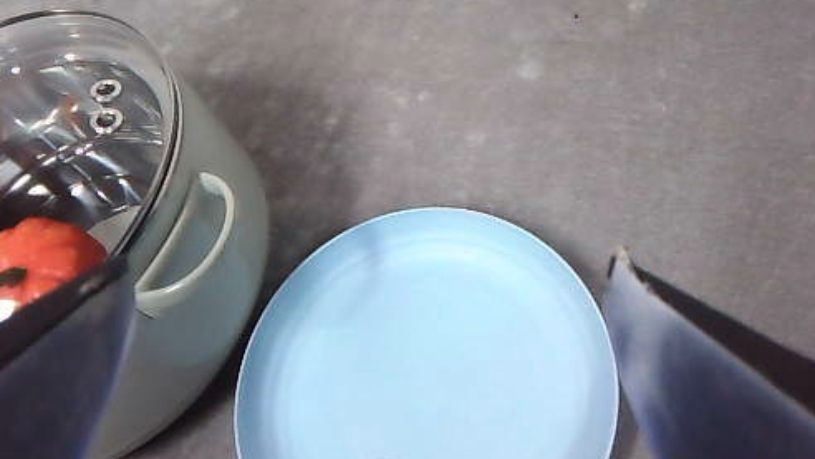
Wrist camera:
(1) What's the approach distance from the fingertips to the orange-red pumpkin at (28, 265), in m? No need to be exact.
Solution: Close to 0.23 m.
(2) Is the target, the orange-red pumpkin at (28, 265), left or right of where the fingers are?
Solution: left
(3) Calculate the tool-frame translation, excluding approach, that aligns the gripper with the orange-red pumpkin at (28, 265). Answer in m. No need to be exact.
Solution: You'd move 0.18 m to the left and 0.14 m down.
